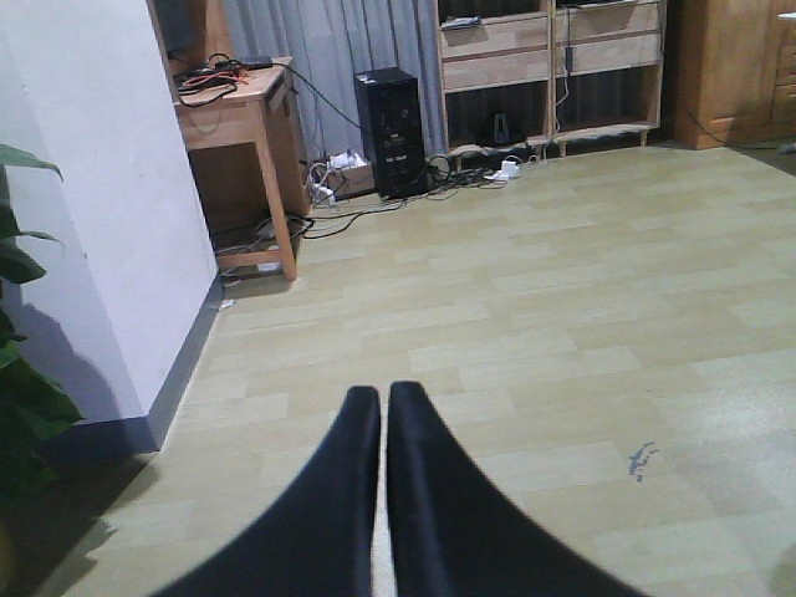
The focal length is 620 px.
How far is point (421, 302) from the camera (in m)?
2.120
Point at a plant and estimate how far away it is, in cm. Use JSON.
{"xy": [19, 373], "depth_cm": 101.9}
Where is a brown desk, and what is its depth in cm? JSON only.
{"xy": [243, 112], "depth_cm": 217.6}
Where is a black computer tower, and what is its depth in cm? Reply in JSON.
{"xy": [391, 132], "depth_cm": 303.6}
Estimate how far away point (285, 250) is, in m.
2.383
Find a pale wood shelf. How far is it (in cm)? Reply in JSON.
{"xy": [547, 56], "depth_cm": 322.5}
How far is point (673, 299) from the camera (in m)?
1.940
